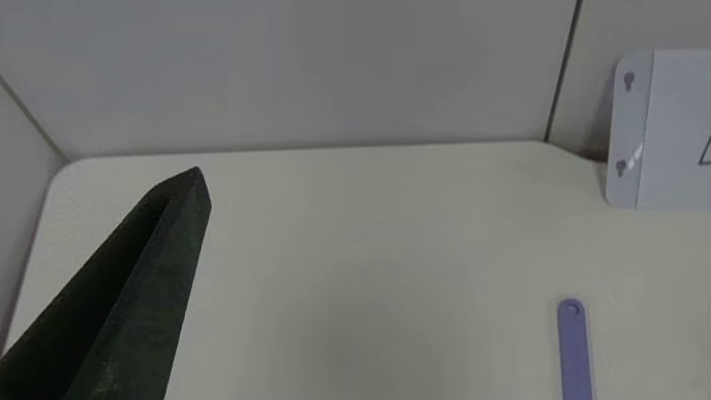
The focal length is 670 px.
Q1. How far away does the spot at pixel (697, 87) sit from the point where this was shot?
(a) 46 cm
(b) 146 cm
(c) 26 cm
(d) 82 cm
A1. (a)

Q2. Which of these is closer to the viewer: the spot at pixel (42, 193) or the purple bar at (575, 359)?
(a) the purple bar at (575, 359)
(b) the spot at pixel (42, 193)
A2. (a)

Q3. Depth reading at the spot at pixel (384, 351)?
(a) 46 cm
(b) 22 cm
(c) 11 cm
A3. (a)

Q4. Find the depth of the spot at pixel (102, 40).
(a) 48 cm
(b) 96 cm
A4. (a)

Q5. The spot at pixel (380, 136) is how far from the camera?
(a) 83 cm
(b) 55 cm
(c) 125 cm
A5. (b)

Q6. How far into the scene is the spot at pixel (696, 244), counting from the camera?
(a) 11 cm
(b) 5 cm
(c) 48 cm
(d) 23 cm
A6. (c)

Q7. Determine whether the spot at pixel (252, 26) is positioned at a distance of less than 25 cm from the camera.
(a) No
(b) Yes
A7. (a)

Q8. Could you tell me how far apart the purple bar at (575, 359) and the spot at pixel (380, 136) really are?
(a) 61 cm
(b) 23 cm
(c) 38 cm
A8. (b)

